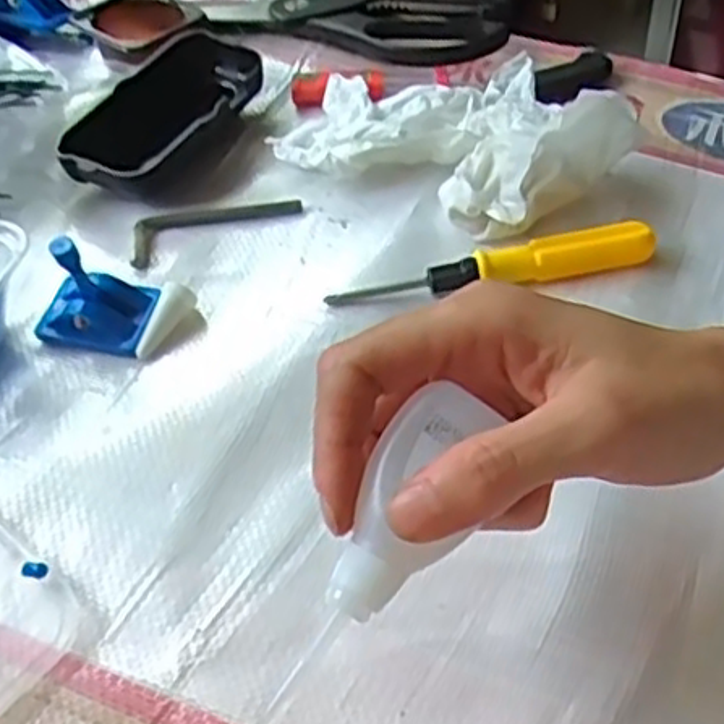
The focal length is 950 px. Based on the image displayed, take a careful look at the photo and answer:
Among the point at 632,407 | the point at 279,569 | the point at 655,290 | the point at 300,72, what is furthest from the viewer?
the point at 300,72

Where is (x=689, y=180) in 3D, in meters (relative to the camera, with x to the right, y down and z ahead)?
(0.162, -0.090, 0.458)

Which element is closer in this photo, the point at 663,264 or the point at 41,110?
the point at 663,264

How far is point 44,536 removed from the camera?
0.36 m

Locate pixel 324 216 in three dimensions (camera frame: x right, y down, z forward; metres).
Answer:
(-0.016, -0.069, 0.457)

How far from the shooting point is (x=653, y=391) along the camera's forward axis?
0.24 m

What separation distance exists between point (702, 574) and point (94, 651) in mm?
209

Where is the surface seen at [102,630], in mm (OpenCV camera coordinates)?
(-85, 90, 332)

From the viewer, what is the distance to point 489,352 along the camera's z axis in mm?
253

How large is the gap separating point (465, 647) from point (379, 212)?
21.8 cm

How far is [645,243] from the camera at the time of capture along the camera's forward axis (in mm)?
412

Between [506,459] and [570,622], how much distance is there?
0.11 meters

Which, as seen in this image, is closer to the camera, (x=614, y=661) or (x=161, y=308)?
(x=614, y=661)

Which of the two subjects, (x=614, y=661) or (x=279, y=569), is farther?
(x=279, y=569)

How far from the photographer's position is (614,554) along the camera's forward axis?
327mm

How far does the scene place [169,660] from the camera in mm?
322

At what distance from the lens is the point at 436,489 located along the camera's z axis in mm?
235

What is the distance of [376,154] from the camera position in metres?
0.45

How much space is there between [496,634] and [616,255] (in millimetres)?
181

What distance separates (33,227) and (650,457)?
0.34 m

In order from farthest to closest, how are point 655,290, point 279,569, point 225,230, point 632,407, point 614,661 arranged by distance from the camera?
point 225,230 > point 655,290 > point 279,569 > point 614,661 > point 632,407

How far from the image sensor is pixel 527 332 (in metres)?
0.25

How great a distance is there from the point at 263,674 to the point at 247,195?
0.25 meters
